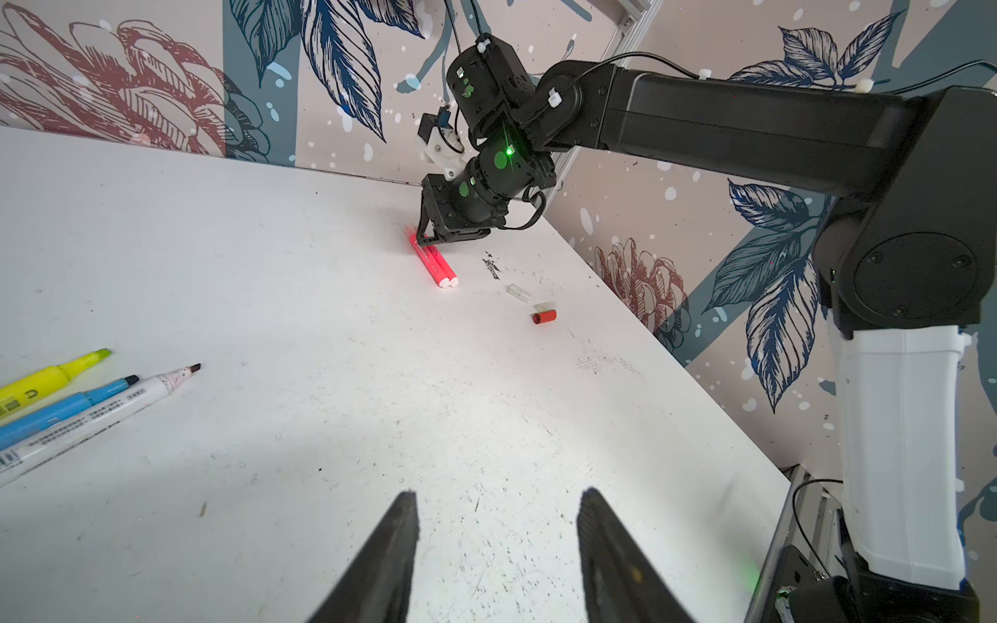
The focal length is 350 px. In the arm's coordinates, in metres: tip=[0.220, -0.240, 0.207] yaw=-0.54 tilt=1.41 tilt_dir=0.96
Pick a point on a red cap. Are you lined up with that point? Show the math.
Red cap: pixel (544, 317)
Spot straight below the gripper: below the image
Offset right in the image: about 0.170 m
Offset up in the image: about 0.366 m
Image right, in the arm's axes = (cos(yaw), sin(yaw)) = (cos(-0.54), sin(-0.54)) = (0.858, -0.514)
Image up, in the arm's axes = (-sin(yaw), cos(yaw)) = (0.514, 0.858)
Move = offset right * image right + offset up * image up = 0.170 * (0.858, -0.514) + 0.366 * (0.514, 0.858) = (0.334, 0.227) m
New position = tip + move = (0.220, -0.240) + (0.334, 0.227) = (0.554, -0.013) m
Length of the move = sqrt(0.334^2 + 0.227^2) = 0.404 m
Lined up (within 0.02 m)? 0.404 >= 0.02, so no
